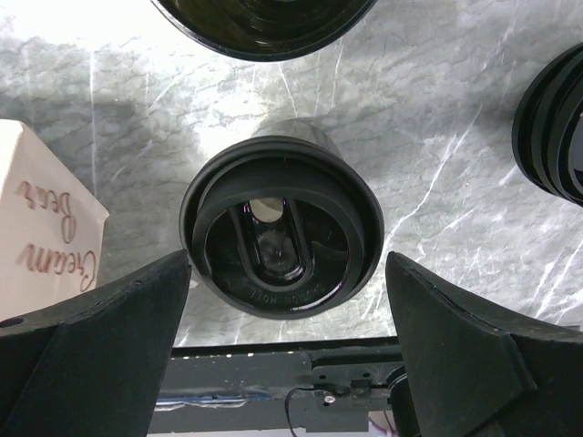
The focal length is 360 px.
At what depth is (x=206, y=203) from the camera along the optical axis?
0.458 ft

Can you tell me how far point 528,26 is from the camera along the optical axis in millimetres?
197

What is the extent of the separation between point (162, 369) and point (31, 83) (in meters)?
0.209

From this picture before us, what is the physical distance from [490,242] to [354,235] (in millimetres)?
174

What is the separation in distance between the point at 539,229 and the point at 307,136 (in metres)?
0.183

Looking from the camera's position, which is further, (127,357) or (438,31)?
(438,31)

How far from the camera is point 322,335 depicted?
0.317 m

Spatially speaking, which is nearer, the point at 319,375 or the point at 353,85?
the point at 353,85

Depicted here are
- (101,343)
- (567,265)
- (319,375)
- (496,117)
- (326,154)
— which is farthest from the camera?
(319,375)

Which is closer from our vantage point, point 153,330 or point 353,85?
point 153,330

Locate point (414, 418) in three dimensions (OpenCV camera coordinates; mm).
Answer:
(96, 167, 294)

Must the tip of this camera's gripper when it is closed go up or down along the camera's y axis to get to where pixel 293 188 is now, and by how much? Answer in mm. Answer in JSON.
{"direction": "up", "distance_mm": 29}

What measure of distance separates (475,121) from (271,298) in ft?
0.554

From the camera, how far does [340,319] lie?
0.307 m

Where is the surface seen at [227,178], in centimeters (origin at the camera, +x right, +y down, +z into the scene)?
(-2.7, -1.4, 13.7)

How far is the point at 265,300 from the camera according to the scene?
0.522 feet

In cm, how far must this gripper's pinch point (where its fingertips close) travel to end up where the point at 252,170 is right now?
4.0

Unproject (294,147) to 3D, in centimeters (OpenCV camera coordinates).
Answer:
(-0.1, -2.6, 13.7)

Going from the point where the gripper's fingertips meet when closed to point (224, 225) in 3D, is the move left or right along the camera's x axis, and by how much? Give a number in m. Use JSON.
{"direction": "left", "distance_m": 0.024}

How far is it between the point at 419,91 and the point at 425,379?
17.2 cm

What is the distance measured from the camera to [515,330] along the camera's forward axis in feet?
0.229

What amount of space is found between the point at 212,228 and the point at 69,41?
16.4 cm

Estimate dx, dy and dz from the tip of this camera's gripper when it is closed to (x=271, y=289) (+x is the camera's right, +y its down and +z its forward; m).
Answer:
(-0.006, 0.013, 0.005)

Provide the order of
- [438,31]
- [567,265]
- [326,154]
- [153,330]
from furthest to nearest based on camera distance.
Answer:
1. [567,265]
2. [438,31]
3. [326,154]
4. [153,330]

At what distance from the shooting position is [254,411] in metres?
0.366

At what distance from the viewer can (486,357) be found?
0.222 ft

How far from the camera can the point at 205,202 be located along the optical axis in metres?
0.141
